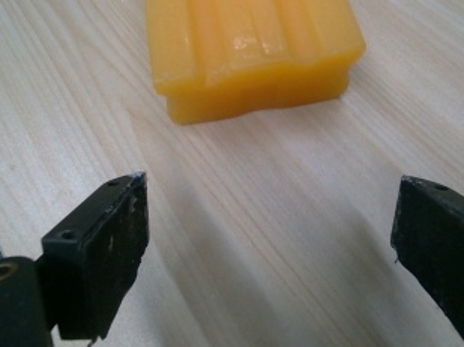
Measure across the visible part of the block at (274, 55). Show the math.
True size ≈ 7.2 cm
Endpoints: (150, 55), (361, 55)
Size in the image = 361 − 150 = 211 px
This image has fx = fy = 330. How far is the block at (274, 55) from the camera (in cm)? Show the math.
Distance = focal length × true size ÷ size in the image = 330 × 7.2 ÷ 211 = 11.3 cm
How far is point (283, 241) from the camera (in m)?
0.121
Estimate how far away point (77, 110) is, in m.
0.142
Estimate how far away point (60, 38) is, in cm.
15.6
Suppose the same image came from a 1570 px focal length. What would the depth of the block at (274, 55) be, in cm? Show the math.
Distance = focal length × true size ÷ size in the image = 1570 × 7.2 ÷ 211 = 53.6 cm
